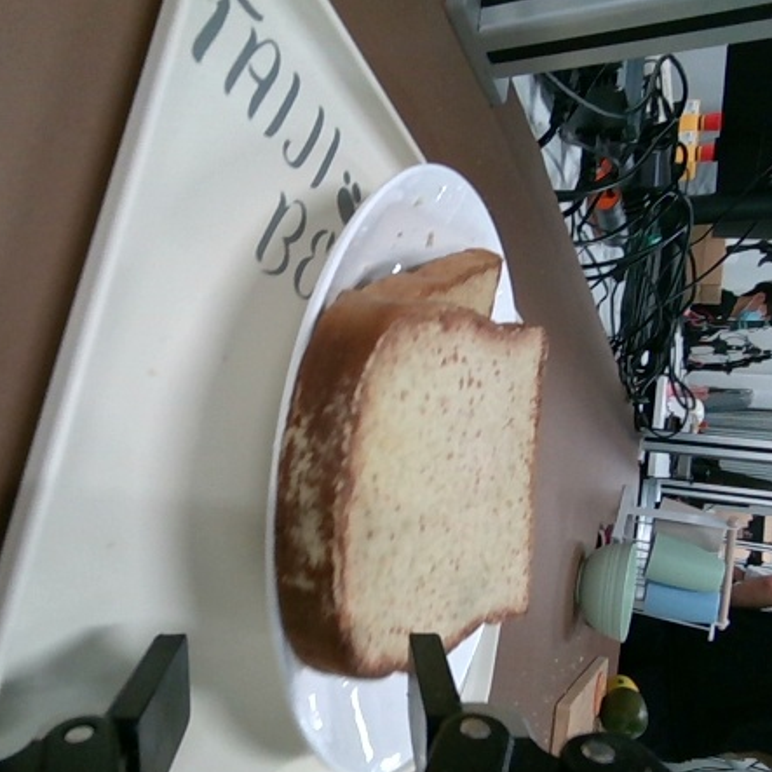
Input: What is the vertical displacement of the plate at (426, 216) from the gripper axis in the gripper's frame? Reply in plain English.
Output: The TCP, moving up or down in the tool frame to center on the plate at (426, 216), needs to go 12.7 centimeters up.
Input: How far to the left or right of where the gripper is pointing is the plate at (426, 216)? Reply in plain English.
Output: To line the gripper up with the plate at (426, 216), it needs to move 4.2 centimeters right.
Input: Say whether the arm needs to shift left or right to align with the bread at (410, 434). Reply in plain English.
Output: To center on the bread at (410, 434), the arm must translate right.
Input: How far must you still advance to be level with the plate at (426, 216)? Reply in plain English.
Output: The gripper's remaining advance to be level with the plate at (426, 216) is 9.9 centimeters.
Input: Would the gripper still be short of the bread at (410, 434) after advancing 5.4 centimeters in the direction it points? Write 1 for yes and 0 for no.
Output: 0
